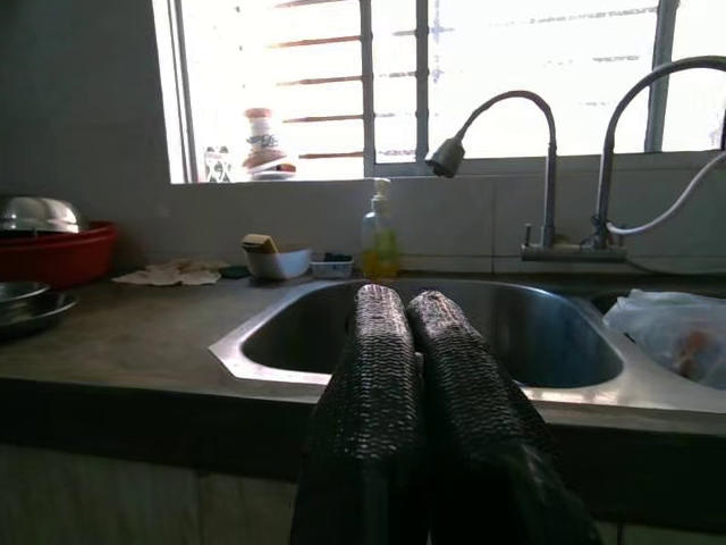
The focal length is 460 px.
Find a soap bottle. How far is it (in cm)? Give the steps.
Location: (381, 263)
Endpoints: (380, 178), (380, 277)
Apparent span = 277 - 178 = 99 px
Actual span ≈ 18.7 cm
Depth = focal length · actual span / apparent span = 460 · 18.7 / 99 = 86.9 cm
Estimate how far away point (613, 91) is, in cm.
89.7
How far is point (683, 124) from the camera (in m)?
0.876
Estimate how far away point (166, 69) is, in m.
1.006
